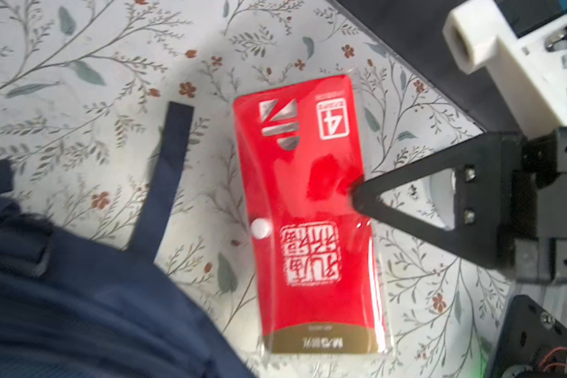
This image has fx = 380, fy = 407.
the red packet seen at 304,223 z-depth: 24.3 cm.
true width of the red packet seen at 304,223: 7.2 cm.
